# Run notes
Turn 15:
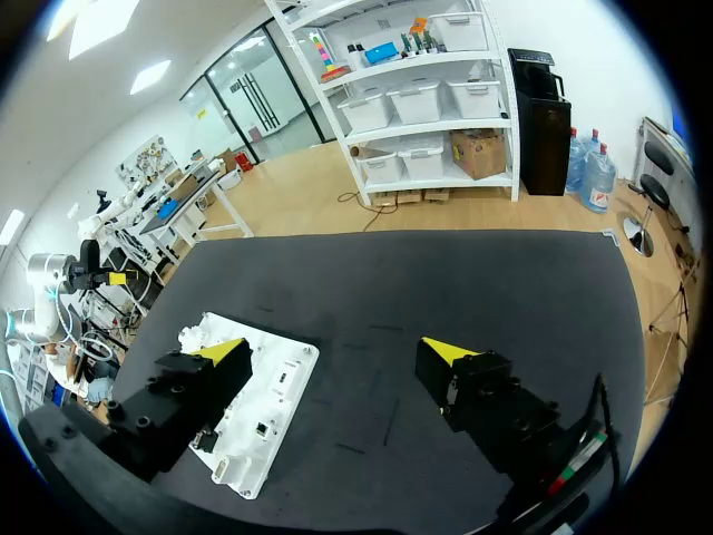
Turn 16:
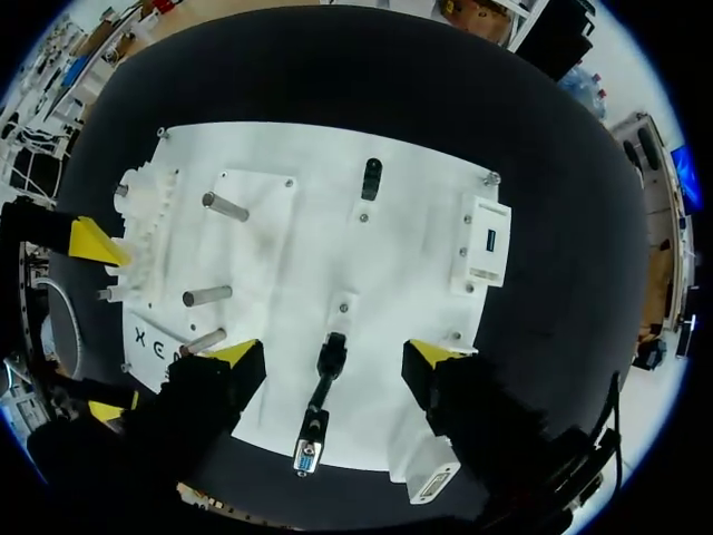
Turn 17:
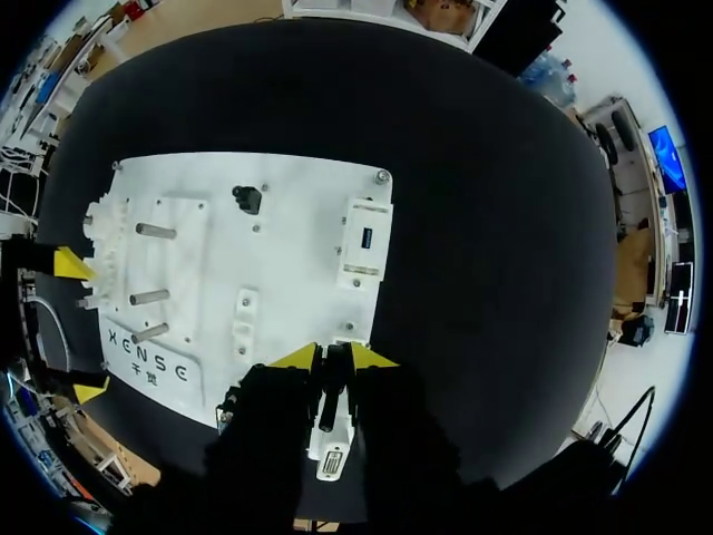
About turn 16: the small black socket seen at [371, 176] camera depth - 0.10 metres
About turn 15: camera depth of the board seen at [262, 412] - 0.26 metres
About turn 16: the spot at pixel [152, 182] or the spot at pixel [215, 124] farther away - the spot at pixel [215, 124]
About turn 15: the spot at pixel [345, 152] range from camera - 1.40 metres
